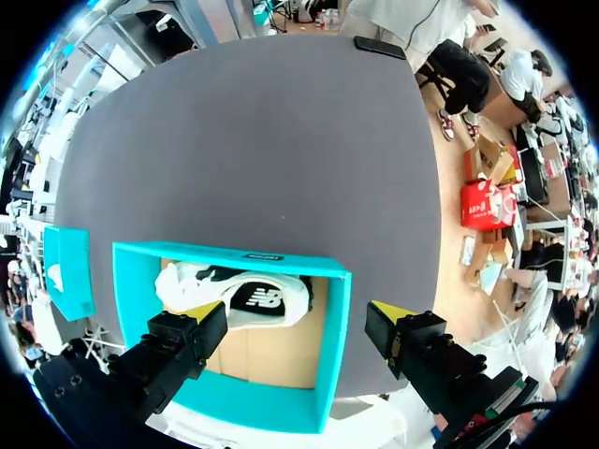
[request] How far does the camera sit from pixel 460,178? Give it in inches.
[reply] It's roughly 41.5in from the lens.
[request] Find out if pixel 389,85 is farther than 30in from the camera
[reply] no
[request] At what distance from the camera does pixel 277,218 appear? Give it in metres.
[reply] I'd estimate 0.353m.
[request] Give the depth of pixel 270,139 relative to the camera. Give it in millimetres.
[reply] The camera is 362mm from pixel 270,139.
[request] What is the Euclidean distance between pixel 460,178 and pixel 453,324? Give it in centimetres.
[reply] approx 108.4cm
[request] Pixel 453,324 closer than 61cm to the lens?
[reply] no
